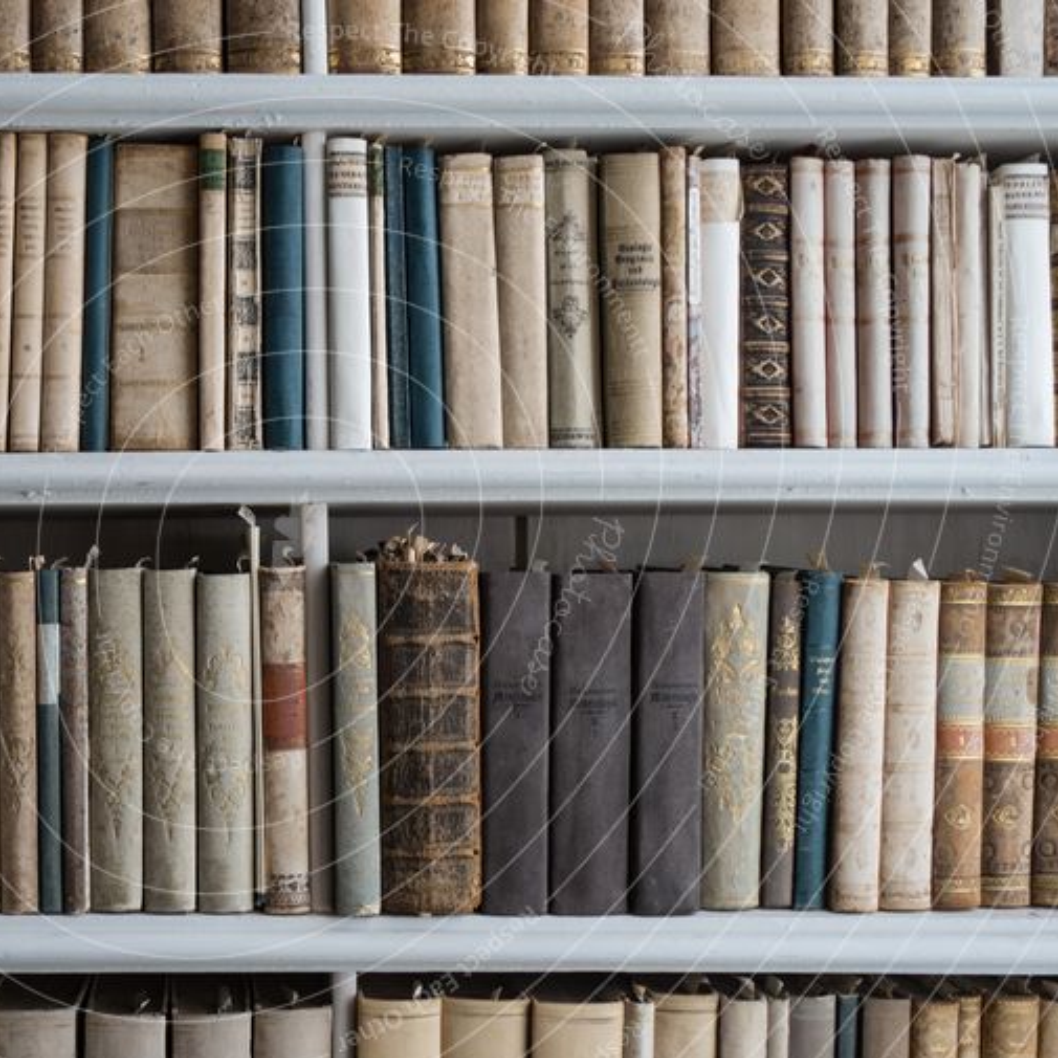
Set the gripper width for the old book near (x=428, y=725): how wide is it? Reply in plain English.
The width across the old book near (x=428, y=725) works out to 5 cm.
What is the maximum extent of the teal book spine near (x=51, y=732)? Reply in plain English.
Measured along its longest side, the teal book spine near (x=51, y=732) is about 18 cm.
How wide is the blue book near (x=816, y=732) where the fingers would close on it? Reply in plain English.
The blue book near (x=816, y=732) has a width of 2 cm.
